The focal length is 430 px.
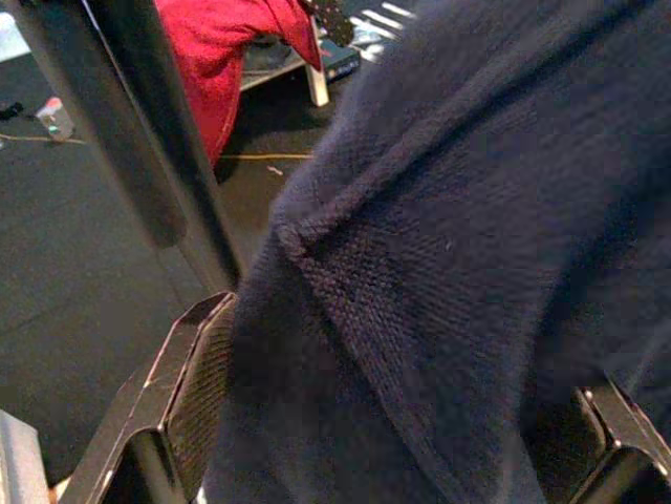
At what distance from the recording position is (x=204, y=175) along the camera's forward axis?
17.1cm

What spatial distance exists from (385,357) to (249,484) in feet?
0.209

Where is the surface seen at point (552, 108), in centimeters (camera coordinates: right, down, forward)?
(3.5, -2.3, 7.1)

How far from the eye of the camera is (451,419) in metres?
0.081

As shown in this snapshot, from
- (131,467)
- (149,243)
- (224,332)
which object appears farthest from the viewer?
(149,243)

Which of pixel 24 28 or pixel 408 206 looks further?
pixel 24 28

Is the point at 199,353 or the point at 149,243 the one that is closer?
the point at 199,353

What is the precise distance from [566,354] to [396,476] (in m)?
0.041

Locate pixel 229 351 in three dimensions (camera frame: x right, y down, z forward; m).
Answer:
(-0.024, 0.022, 0.093)

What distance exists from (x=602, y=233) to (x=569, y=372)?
0.026 meters

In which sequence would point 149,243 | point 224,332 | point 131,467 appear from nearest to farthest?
point 131,467
point 224,332
point 149,243

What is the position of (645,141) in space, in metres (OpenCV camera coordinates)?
(0.050, -0.018, 0.069)

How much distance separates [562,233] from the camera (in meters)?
0.072

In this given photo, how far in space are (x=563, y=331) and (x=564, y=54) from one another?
0.048 metres

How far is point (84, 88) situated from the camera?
0.402 ft

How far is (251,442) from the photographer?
0.353 ft

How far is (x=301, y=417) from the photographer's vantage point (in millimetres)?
98

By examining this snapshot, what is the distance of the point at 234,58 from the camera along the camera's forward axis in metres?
1.015

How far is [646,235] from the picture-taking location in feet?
0.241

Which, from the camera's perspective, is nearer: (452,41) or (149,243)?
(452,41)

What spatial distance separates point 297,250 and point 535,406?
2.04 inches

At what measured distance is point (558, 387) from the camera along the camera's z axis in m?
0.077
